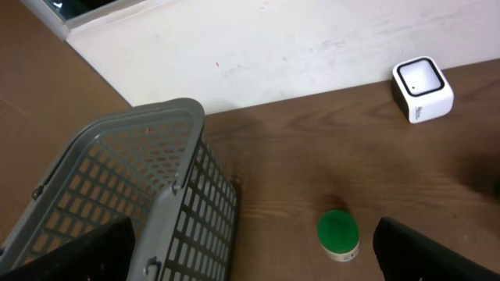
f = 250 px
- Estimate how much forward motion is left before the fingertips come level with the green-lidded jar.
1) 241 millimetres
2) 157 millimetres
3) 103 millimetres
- 1
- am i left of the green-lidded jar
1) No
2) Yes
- 2
